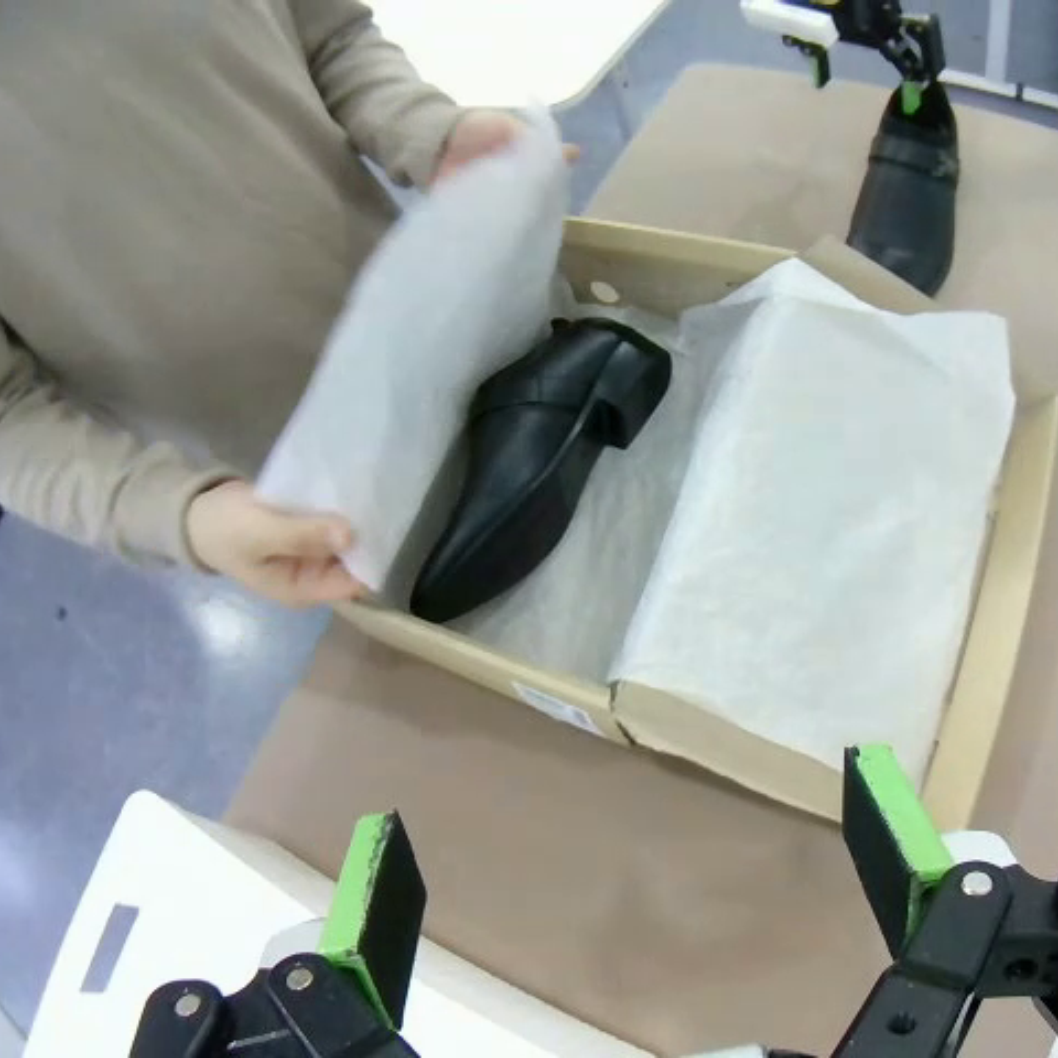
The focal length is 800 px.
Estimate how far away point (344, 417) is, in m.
0.426
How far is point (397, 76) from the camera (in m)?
0.552
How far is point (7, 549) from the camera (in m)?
2.198
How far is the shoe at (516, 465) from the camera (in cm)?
55.2
